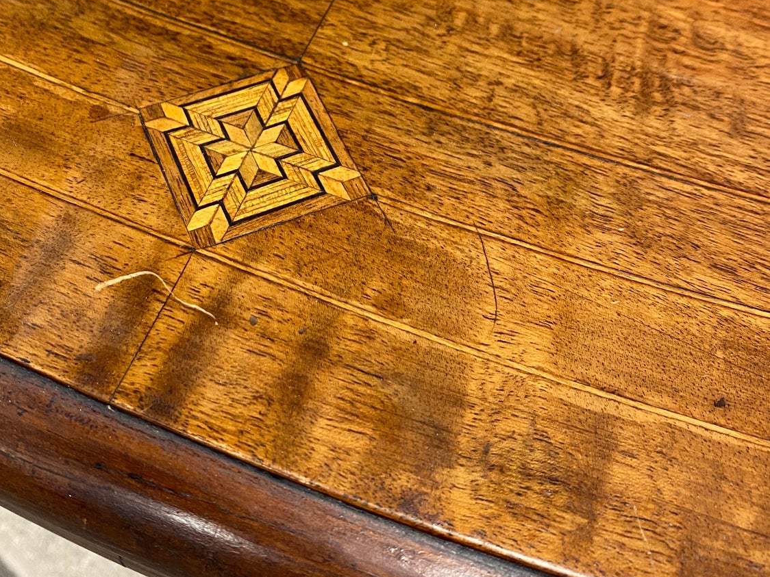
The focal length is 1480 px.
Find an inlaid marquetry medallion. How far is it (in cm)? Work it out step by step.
Pixel: (251, 155)
Edge pixels: (155, 155), (349, 157)
Apparent span = √((349 - 155)² + (157 - 155)²) = 194 px
True span ≈ 4.0 cm
Depth = focal length · true span / apparent span = 1480 · 4.0 / 194 = 30.5 cm
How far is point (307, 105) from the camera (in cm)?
31.2
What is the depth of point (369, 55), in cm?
32.0
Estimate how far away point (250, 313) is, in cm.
28.2
